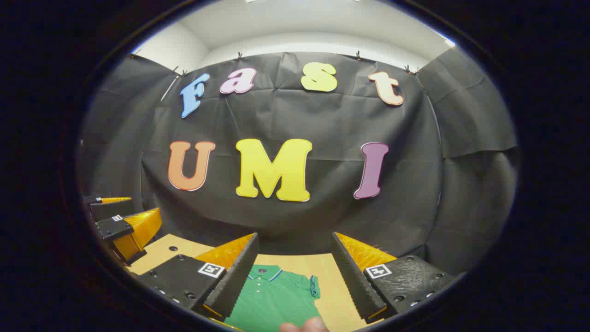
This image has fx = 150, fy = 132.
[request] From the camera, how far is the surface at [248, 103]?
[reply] 663 millimeters
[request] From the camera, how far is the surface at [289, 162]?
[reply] 653 millimeters
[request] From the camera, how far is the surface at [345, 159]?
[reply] 649 millimeters
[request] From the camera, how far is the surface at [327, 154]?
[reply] 654 millimeters
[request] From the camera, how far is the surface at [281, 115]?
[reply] 663 millimeters
